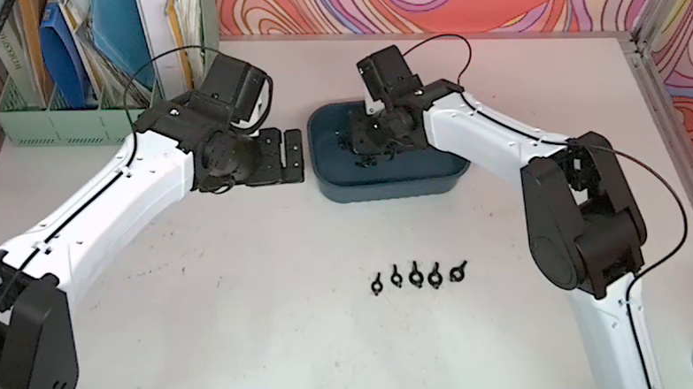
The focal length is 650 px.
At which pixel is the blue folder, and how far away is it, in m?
(119, 34), 0.970 m
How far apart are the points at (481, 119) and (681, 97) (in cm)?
67.7
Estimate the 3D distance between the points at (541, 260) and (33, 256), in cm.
45.7
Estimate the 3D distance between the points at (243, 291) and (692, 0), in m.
0.906
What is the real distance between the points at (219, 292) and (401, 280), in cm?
26.0
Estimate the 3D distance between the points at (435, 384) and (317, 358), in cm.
15.8
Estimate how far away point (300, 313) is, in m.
0.897
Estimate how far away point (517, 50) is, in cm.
125.4
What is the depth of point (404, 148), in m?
0.959
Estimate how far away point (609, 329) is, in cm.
61.7
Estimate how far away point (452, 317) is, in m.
0.902
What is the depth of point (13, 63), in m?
1.031
